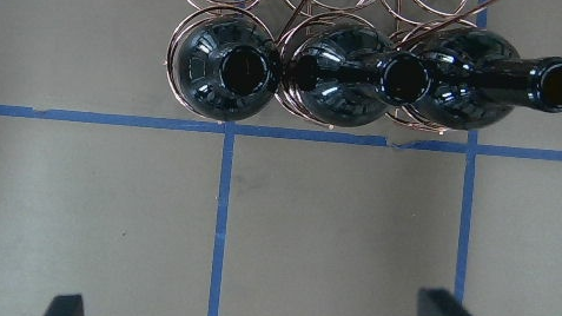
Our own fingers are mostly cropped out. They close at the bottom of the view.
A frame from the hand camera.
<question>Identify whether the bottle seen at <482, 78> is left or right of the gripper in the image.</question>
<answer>right</answer>
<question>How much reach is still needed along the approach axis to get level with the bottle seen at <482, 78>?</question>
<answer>18.1 centimeters</answer>
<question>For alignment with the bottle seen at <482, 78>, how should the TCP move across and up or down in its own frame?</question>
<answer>right by 15.8 centimeters, up by 5.7 centimeters</answer>
